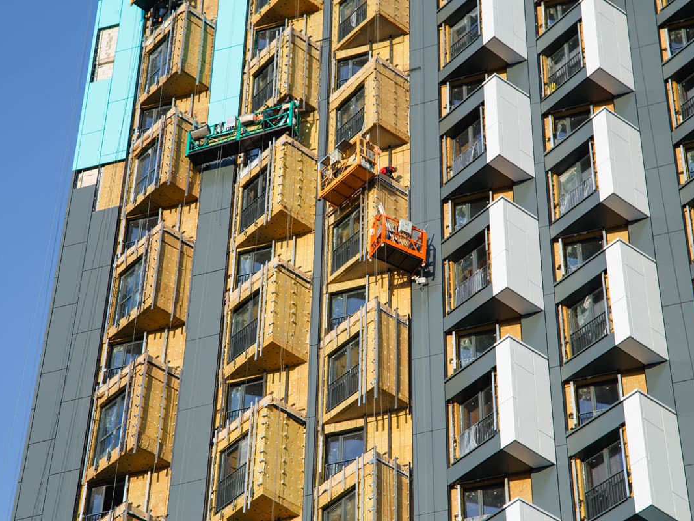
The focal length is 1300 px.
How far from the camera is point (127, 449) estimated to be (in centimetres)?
5356

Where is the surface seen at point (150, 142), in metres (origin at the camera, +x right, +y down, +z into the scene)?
(-9.65, -5.80, 64.09)

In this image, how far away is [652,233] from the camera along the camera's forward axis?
160ft

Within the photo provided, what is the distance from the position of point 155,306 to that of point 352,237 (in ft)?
31.2

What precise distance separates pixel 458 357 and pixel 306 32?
21.6 meters

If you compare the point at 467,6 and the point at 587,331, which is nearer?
the point at 587,331

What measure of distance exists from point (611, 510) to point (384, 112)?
73.0ft

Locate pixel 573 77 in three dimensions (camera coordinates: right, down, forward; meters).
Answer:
(9.36, -7.55, 53.76)

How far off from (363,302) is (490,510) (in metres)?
11.3

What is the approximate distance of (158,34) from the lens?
6884 centimetres

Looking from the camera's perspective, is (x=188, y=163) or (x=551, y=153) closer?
(x=551, y=153)

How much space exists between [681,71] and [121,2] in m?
33.8

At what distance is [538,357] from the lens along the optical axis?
4754 cm

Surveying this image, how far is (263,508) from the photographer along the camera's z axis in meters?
49.6

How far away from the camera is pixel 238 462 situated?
51293 millimetres

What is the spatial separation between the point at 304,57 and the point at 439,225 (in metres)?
12.9

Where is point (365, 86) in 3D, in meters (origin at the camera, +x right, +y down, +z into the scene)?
(0.85, -7.81, 58.78)

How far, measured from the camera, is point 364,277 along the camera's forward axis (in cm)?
5431

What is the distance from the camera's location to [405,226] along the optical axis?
52462 millimetres

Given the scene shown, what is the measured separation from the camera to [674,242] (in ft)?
157

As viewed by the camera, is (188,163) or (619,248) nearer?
(619,248)
